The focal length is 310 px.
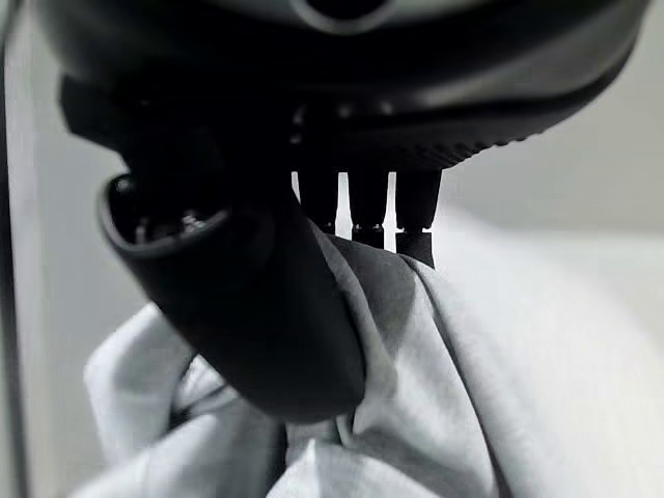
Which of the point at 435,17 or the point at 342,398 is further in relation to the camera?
the point at 342,398

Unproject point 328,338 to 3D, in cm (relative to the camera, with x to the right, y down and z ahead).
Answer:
(-0.1, 1.8, 7.3)

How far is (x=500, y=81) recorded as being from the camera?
2.38 inches

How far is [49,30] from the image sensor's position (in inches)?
2.03

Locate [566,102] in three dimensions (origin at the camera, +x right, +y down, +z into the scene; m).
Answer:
(0.054, -0.036, 0.071)

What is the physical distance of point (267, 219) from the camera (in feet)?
0.203

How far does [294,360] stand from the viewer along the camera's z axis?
7.2 cm

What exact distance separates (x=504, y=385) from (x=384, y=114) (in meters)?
0.089

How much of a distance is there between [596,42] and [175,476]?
0.136 metres

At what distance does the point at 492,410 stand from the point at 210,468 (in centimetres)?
8.3

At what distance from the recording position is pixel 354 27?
50 mm

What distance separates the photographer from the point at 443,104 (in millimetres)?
62

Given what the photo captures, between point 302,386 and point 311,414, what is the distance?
0.036ft

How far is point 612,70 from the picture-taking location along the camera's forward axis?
0.069m

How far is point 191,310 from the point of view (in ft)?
0.217

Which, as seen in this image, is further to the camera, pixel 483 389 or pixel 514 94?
pixel 483 389

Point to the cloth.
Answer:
[437,353]

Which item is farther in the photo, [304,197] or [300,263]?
[304,197]
